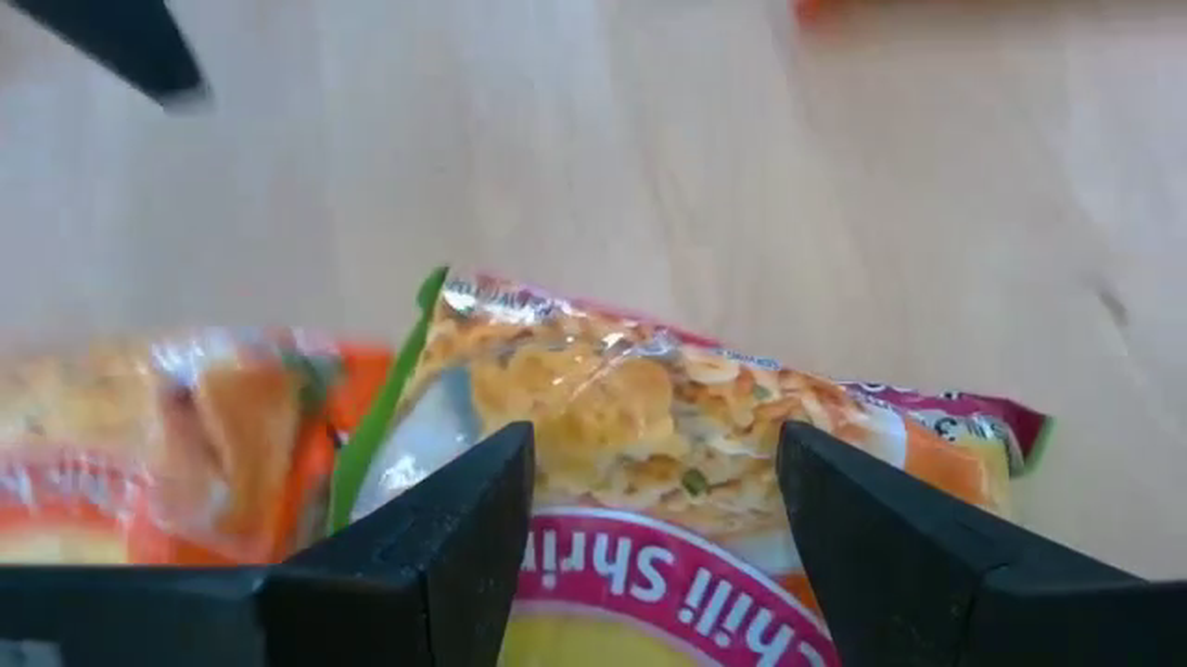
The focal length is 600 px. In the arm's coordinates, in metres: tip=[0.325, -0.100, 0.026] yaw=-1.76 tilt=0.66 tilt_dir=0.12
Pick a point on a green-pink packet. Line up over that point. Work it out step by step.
Green-pink packet: pixel (705, 417)
Spot straight below the gripper: (655, 445)
Error right in the image ≈ 0.009 m
Error up in the image ≈ 0.005 m
Image right, in the arm's axes = (cos(yaw), sin(yaw)) = (cos(-1.76), sin(-1.76)) = (-0.188, -0.982)
Image up, in the arm's axes = (-sin(yaw), cos(yaw)) = (0.982, -0.188)
Move = error right × image right + error up × image up = 0.009 × (-0.188, -0.982) + 0.005 × (0.982, -0.188) = (0.003, -0.010) m
New position = tip + move = (0.325, -0.100) + (0.003, -0.010) = (0.328, -0.110) m
Length of the move = √(0.003² + (-0.010)²) = 0.010 m
Already lined up (within 0.02 m)? 0.010 < 0.02, so yes
